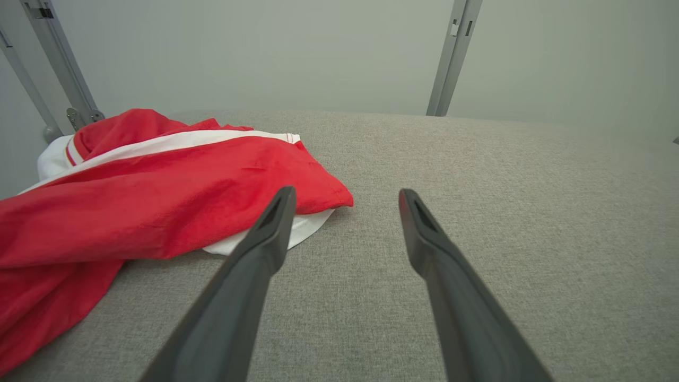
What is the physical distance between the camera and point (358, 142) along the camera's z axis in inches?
13.34

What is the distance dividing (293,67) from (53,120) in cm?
53.2

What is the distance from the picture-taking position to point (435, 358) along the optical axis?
15.6 centimetres

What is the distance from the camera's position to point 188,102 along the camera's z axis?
617 millimetres

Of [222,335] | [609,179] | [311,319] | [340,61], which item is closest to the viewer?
[222,335]

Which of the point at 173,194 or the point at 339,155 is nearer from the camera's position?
the point at 173,194

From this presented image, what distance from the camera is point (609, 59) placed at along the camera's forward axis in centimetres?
67.4

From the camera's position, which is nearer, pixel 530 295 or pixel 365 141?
pixel 530 295

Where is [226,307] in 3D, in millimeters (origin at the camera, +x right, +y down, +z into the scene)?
(-28, 31, 63)

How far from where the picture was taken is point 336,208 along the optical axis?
0.240m

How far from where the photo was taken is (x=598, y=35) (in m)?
0.639

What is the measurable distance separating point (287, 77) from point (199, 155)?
18.03 inches

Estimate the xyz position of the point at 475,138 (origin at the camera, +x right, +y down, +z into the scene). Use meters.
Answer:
(0.195, -0.065, 0.368)

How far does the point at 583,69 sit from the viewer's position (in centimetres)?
69.2

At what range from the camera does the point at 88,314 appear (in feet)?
0.517

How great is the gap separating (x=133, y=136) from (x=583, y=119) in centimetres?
113.1

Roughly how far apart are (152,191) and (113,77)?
0.580 m

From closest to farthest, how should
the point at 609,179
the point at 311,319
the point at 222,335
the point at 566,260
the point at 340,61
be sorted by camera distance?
the point at 222,335 → the point at 311,319 → the point at 566,260 → the point at 609,179 → the point at 340,61

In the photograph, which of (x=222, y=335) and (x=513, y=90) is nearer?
(x=222, y=335)

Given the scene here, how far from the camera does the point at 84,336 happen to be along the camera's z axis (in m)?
0.149

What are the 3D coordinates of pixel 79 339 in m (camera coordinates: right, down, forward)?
(-0.160, 0.096, 0.147)

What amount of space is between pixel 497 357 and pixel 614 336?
206mm

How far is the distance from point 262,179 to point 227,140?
6.0 cm
